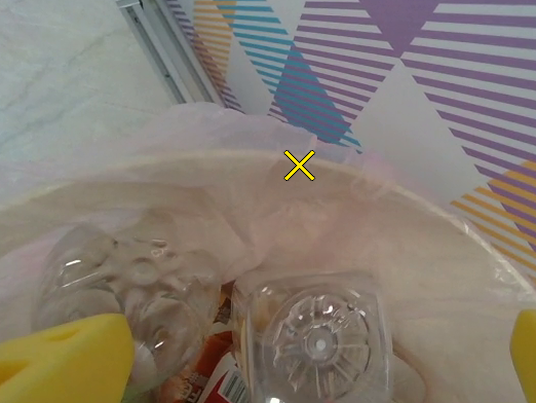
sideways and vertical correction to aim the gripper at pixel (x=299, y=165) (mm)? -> Left by 7 millimetres, up by 12 millimetres
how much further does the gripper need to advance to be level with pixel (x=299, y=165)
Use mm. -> 68 millimetres
